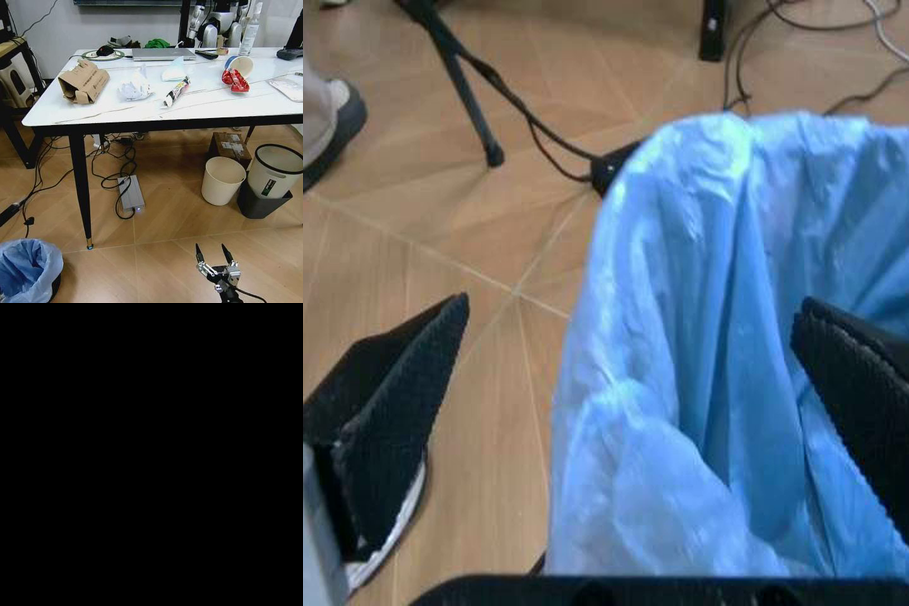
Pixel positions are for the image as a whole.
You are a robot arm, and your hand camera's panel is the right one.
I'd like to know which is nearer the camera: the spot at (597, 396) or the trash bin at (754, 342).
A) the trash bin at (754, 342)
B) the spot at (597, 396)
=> B
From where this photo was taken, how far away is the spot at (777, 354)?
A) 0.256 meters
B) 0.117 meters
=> A
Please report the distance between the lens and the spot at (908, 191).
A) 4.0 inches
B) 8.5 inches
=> B
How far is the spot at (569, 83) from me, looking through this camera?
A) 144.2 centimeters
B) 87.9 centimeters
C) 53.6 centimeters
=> B
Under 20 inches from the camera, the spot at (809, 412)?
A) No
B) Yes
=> B
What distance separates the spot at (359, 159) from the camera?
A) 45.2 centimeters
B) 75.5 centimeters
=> B
